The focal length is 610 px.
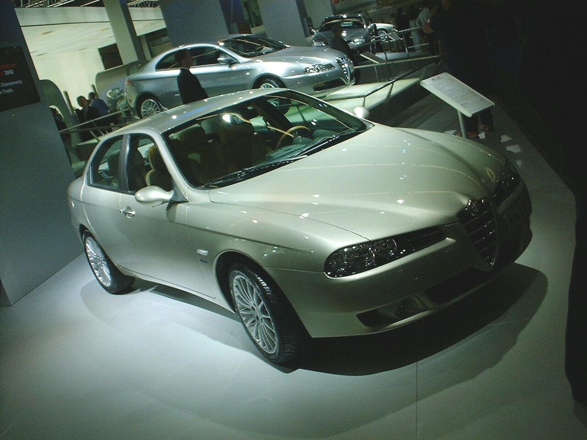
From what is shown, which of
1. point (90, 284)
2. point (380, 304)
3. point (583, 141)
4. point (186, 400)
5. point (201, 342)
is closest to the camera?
point (583, 141)

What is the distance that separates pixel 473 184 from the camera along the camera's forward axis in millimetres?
3115

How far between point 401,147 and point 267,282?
3.97 ft

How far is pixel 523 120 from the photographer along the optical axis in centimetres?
672

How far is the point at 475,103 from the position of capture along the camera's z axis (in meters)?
5.23

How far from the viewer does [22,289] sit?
614cm

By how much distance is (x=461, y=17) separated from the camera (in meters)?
6.44

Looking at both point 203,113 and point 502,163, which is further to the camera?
point 203,113

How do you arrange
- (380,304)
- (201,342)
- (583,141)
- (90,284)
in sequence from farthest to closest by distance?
1. (90,284)
2. (201,342)
3. (380,304)
4. (583,141)

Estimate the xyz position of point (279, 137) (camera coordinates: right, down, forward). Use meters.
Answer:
(-0.10, -0.58, 4.26)

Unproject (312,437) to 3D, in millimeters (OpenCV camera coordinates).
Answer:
(84, 980, 2760)

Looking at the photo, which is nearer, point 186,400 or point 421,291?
point 421,291

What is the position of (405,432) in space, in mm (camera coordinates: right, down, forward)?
(472, 899, 2592)

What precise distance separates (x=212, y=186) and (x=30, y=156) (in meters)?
3.61

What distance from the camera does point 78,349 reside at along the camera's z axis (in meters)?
4.47

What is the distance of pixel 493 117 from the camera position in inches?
307

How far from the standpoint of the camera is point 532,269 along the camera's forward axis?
3604 mm

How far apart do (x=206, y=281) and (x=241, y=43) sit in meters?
7.27

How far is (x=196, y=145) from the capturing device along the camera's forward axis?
4.07 metres

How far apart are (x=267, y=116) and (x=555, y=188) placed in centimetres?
233

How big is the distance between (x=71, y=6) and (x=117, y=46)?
9.22 feet

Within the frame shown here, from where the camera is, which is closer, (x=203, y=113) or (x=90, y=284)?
(x=203, y=113)

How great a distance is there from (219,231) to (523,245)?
5.38 ft
